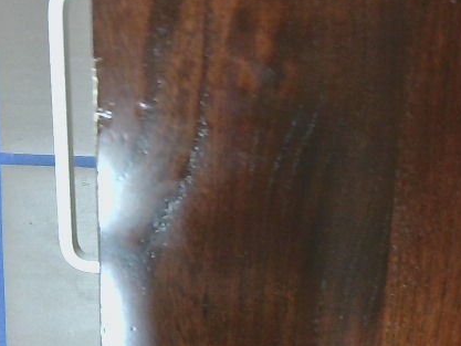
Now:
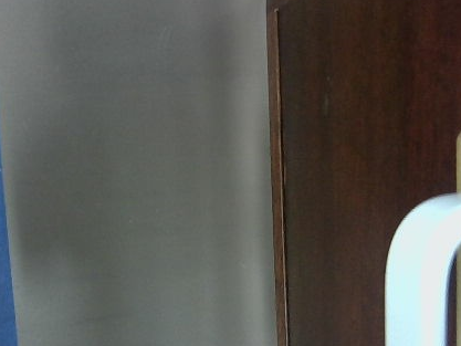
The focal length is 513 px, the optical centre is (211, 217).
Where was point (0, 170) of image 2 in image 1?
out of view
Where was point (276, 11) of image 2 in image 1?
out of view
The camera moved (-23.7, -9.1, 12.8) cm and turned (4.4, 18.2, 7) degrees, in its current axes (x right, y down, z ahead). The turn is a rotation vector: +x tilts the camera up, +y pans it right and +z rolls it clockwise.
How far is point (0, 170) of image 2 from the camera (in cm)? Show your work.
Match in image 1: out of view, so can't triangulate
Depth ~ 23.6 cm
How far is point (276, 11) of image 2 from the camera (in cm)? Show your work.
Match in image 1: out of view, so can't triangulate
Depth ~ 25.9 cm
